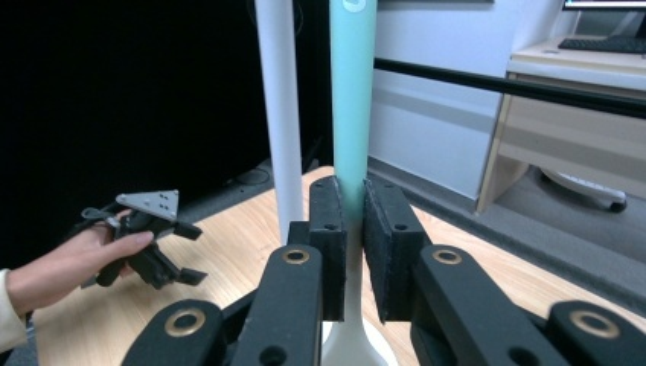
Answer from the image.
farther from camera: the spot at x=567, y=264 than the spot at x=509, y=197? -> No.
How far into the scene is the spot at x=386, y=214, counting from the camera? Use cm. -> 8 cm.
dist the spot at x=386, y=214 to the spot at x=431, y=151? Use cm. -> 177 cm.
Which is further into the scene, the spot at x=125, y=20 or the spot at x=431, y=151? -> The spot at x=431, y=151.
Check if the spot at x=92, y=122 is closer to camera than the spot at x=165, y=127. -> Yes.
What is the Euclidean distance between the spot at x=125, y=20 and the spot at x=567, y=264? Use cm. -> 200 cm.
